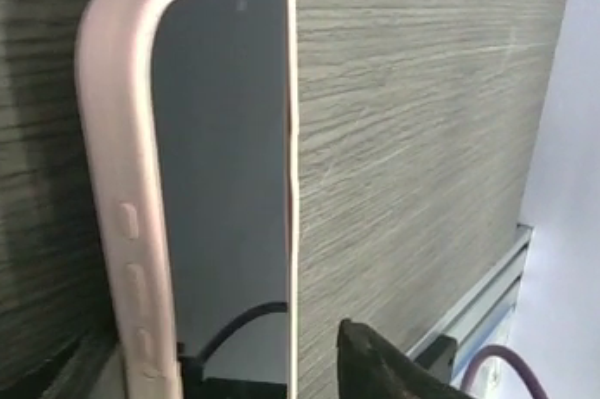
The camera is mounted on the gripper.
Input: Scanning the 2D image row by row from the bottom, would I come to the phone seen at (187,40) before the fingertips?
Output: No.
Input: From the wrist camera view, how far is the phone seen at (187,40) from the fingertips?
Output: Roughly 6.5 centimetres.
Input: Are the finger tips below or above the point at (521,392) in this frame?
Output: Above.
